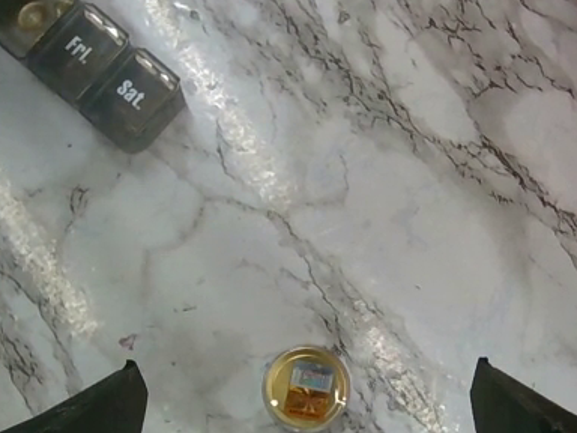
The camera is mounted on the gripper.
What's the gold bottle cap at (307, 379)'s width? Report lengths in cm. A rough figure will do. approx. 4cm
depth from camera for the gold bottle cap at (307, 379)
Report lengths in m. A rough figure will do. approx. 0.26m
